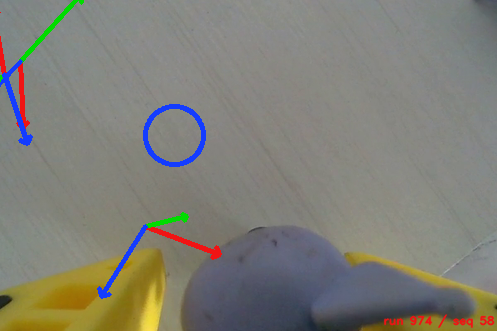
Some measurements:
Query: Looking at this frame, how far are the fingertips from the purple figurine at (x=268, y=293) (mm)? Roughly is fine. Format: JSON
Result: {"result_mm": 32}
